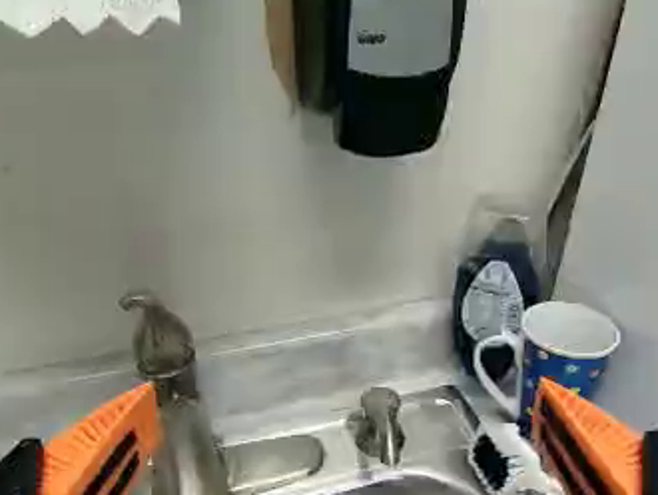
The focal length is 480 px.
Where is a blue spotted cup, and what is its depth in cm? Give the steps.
Position in the image: (569, 342)
Endpoints: (493, 397), (608, 319)
Apparent size = √((608 − 493)² + (397 − 319)²) = 139 px
Actual size ≈ 14.0 cm
Distance = focal length × actual size ÷ apparent size = 480 × 14.0 ÷ 139 = 48.3 cm
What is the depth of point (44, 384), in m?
0.474
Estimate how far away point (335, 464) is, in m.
0.495
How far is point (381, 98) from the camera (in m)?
0.347
